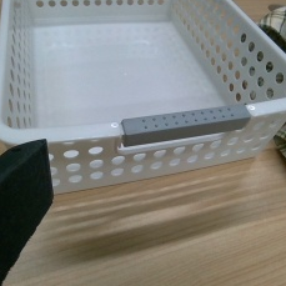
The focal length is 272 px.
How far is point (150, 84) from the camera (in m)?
0.300
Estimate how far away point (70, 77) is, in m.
0.293
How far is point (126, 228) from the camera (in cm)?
19.5
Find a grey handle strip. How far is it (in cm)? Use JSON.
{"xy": [185, 122], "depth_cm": 15.3}
